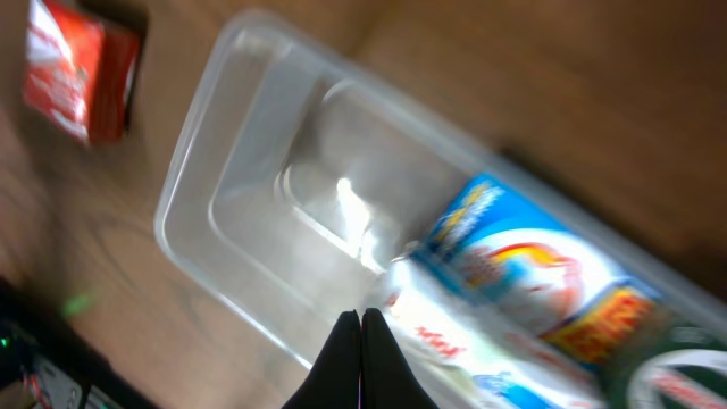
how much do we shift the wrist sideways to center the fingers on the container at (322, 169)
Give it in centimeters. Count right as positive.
-2.7
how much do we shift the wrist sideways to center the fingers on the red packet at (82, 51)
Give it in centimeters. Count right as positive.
-18.6
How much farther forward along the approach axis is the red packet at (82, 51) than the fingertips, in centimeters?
19.0
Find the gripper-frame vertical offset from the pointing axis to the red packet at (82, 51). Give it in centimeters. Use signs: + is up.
6.2
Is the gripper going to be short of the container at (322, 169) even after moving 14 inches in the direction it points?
No.
